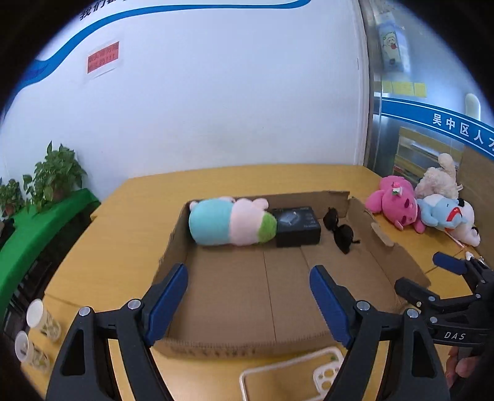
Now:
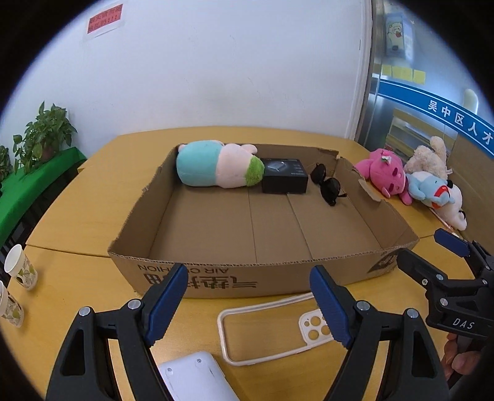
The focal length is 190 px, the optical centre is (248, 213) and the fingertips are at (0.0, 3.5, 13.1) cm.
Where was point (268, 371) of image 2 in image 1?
out of view
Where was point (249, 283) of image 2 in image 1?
[266, 350]
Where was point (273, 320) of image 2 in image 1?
[289, 376]
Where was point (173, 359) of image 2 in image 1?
out of view
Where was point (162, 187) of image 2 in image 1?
[177, 252]
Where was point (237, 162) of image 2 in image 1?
[249, 221]
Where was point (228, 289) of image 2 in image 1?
[247, 356]
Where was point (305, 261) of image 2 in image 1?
[321, 333]
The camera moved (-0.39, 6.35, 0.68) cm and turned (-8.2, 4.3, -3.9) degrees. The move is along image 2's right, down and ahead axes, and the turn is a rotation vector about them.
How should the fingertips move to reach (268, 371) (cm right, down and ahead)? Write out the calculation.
Match in image 1: out of view, so can't triangulate
Estimated depth ≈ 15.7 cm
Right of the camera ≈ 2.3 cm
Down from the camera ≈ 17.7 cm
From the fingertips = (right, down, depth) - fingertips = (2.3, 17.7, 15.7) - (0.0, 3.5, 13.1) = (2.3, 14.2, 2.6) cm
Between the fingers? no
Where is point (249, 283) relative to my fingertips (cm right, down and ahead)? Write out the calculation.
Match in image 1: (266, 350)
Lens distortion: too large to triangulate
Estimated depth ≈ 20.2 cm
Right of the camera ≈ 0.0 cm
Down from the camera ≈ 7.8 cm
From the fingertips = (right, down, depth) - fingertips = (0.0, 7.8, 20.2) - (0.0, 3.5, 13.1) = (0.0, 4.3, 7.1) cm
Between the fingers? no
